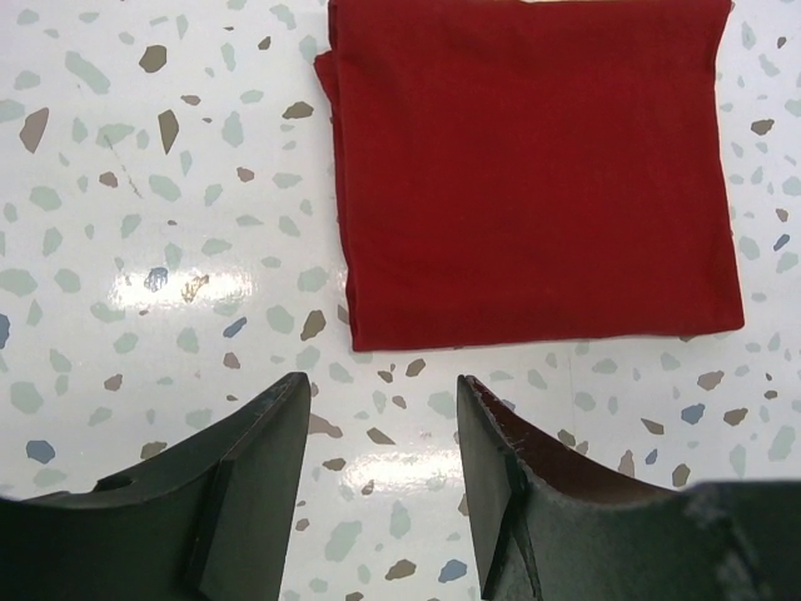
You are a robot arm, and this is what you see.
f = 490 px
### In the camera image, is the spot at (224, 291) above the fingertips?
Yes.

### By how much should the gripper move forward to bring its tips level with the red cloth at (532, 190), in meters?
0.162 m.

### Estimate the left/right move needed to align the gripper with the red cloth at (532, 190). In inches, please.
Right by 3.3 in.

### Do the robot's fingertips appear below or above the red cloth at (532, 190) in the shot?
Below.

